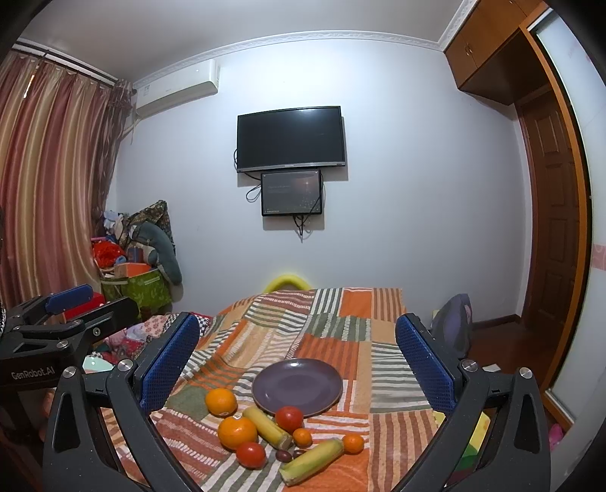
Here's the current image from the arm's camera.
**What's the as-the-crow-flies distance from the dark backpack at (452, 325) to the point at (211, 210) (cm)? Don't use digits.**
One hundred eighty-seven centimetres

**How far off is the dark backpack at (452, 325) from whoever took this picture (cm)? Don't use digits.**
One hundred twenty-four centimetres

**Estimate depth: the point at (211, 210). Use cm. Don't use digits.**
One hundred sixty-three centimetres

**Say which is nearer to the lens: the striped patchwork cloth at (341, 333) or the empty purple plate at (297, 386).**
The empty purple plate

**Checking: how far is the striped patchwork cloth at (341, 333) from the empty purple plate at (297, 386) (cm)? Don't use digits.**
Twenty-six centimetres

